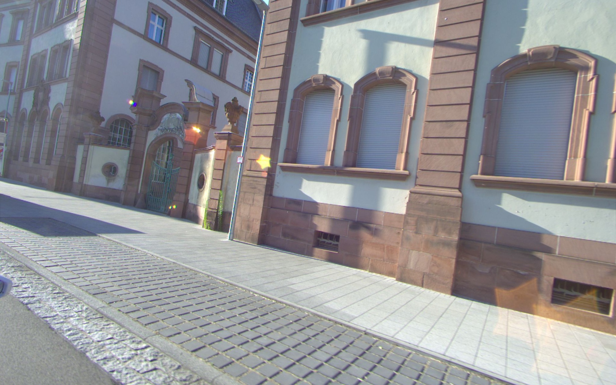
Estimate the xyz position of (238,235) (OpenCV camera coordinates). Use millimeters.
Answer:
(-2243, 1049, 9966)

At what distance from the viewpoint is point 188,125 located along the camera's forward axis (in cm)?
1424

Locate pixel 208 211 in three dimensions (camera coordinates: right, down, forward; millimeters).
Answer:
(-3726, 377, 11650)

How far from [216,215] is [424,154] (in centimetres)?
745

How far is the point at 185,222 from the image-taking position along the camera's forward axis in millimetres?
12590

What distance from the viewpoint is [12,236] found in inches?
259

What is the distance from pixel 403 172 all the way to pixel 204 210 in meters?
8.08

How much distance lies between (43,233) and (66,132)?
14907 mm

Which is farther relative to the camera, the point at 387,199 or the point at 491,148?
the point at 387,199

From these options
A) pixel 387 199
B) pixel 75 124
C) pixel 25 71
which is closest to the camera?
pixel 387 199

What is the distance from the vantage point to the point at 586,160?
5716 mm

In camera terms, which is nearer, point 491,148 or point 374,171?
point 491,148

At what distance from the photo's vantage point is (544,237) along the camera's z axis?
5968 millimetres

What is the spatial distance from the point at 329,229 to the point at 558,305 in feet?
16.2

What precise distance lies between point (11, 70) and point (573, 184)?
38015 millimetres

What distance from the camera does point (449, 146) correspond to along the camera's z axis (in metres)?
6.94

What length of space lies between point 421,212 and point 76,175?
66.1ft

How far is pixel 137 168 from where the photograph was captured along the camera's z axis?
16.8m

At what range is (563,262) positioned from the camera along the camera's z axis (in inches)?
226

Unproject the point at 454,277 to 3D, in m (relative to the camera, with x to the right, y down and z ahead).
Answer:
(3.05, 1.55, 6.65)

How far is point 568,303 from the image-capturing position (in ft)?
19.4

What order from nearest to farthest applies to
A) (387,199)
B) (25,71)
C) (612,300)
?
(612,300)
(387,199)
(25,71)
